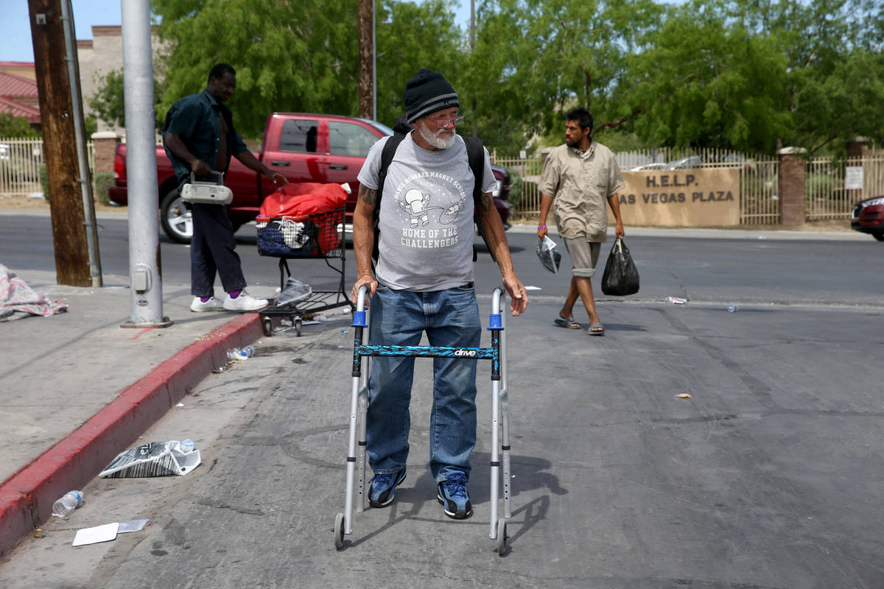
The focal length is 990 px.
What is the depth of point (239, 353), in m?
7.598
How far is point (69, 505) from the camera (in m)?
4.340
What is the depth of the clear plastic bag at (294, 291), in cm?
898.4
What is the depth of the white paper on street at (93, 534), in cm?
399.8
